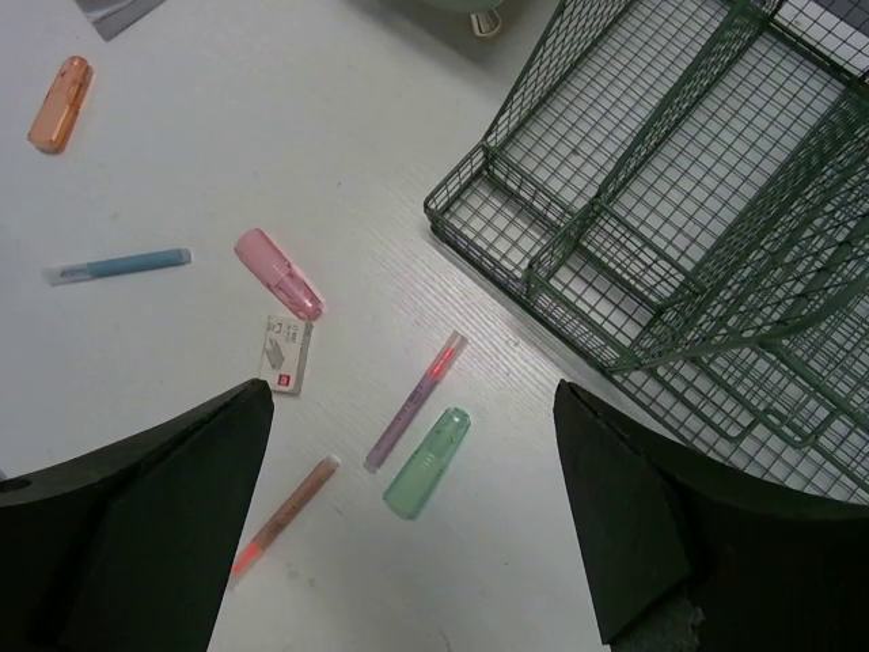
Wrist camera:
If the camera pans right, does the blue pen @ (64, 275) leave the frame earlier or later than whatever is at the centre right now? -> earlier
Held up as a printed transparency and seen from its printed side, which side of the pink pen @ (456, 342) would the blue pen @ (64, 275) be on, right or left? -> left
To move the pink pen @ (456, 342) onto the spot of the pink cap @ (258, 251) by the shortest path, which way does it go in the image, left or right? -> left
